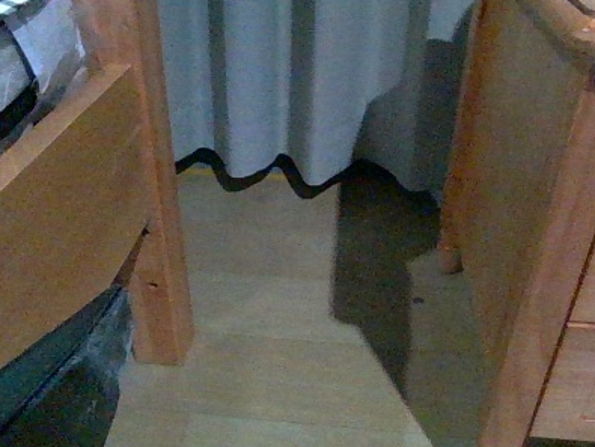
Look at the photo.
Query: Out of the spot at pixel (199, 158) and the wooden floor located at (285, 420), which one is the farther away?
Result: The spot at pixel (199, 158)
Query: What's the z-distance of the spot at pixel (544, 35) from the camera (centimetres)?
Result: 42.8 cm
Query: Between the spot at pixel (573, 66) and the spot at pixel (357, 85), which is nearer the lens?
Result: The spot at pixel (573, 66)
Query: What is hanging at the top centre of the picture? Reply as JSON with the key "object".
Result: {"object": "curtain"}
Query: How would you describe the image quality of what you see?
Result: Dim and grainy
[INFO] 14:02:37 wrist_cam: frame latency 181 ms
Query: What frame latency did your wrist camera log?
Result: The logged frame latency was 181 ms.
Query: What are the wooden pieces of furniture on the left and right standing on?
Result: The floor
